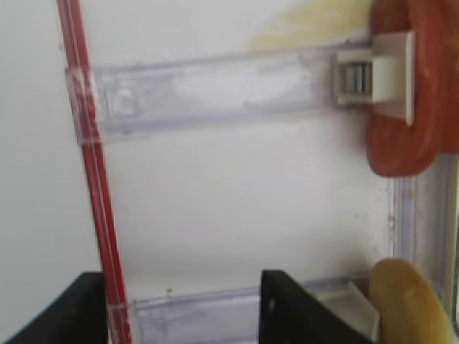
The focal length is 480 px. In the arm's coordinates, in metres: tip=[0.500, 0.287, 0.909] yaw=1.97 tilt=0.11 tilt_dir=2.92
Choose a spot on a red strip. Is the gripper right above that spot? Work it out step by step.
Red strip: at (84, 106)
Where the gripper would land: (164, 173)
Offset right in the image ≈ -0.040 m
Offset up in the image ≈ 0.035 m
Image right, in the arm's axes = (cos(yaw), sin(yaw)) = (cos(1.97), sin(1.97)) = (-0.389, 0.921)
Image up, in the arm's axes = (-sin(yaw), cos(yaw)) = (-0.921, -0.389)
Move = offset right * image right + offset up * image up = -0.040 * (-0.389, 0.921) + 0.035 * (-0.921, -0.389) = (-0.017, -0.050) m
New position = tip + move = (0.500, 0.287) + (-0.017, -0.050) = (0.483, 0.237) m
Distance to move = sqrt((-0.017)^2 + (-0.050)^2) = 0.053 m
Lined up (within 0.02 m)? 0.053 >= 0.02, so no
